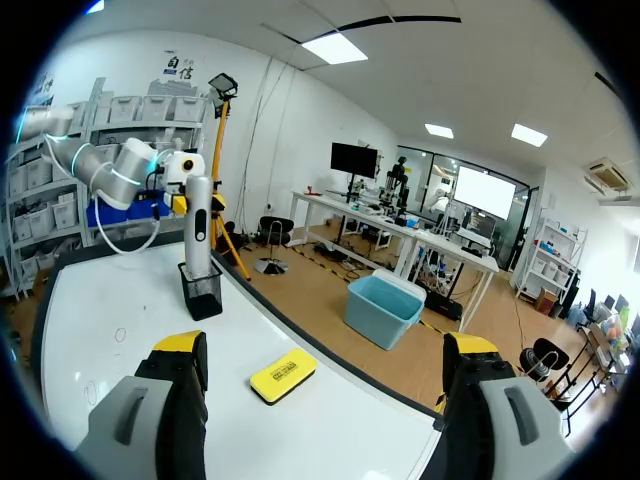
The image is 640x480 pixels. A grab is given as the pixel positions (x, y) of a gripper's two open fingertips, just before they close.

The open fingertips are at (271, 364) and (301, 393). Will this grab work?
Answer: Yes

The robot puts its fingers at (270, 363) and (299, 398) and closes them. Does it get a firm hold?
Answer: Yes

